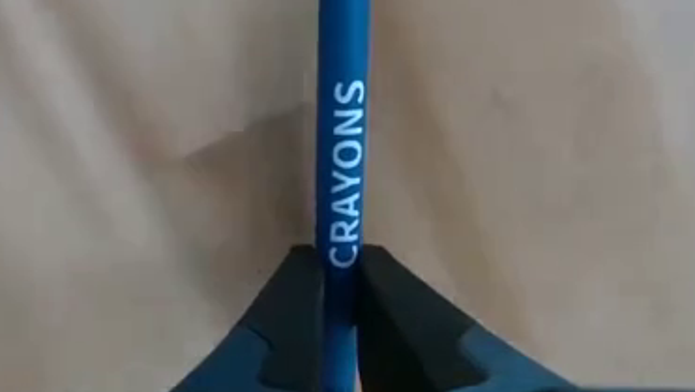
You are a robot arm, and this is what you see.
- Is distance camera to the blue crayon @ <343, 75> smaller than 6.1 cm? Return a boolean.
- false
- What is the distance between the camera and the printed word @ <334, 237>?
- About 9.8 cm.
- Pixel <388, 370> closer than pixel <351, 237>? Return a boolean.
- true
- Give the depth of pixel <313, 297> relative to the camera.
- The depth is 8.4 cm.
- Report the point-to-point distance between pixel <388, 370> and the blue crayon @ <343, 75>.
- My estimate is 4.2 cm.
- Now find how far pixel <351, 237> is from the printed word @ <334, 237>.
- Best guess: 0.3 cm.
